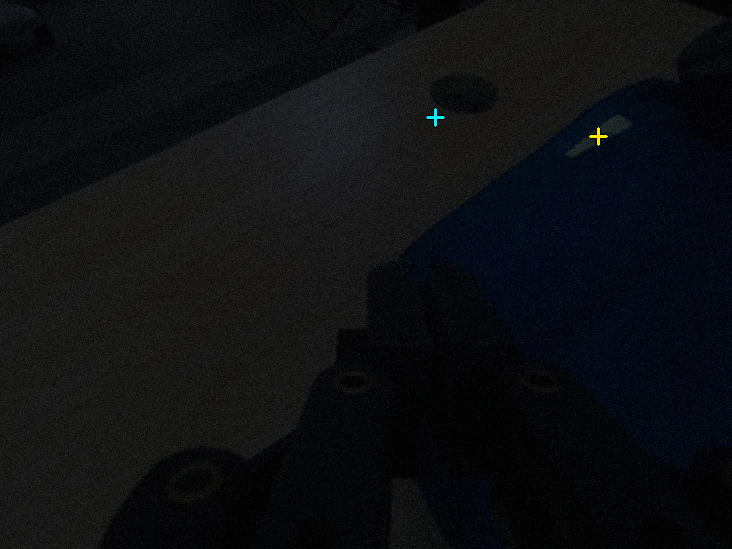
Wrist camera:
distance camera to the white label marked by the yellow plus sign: 12.3 centimetres
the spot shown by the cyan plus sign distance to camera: 34.0 centimetres
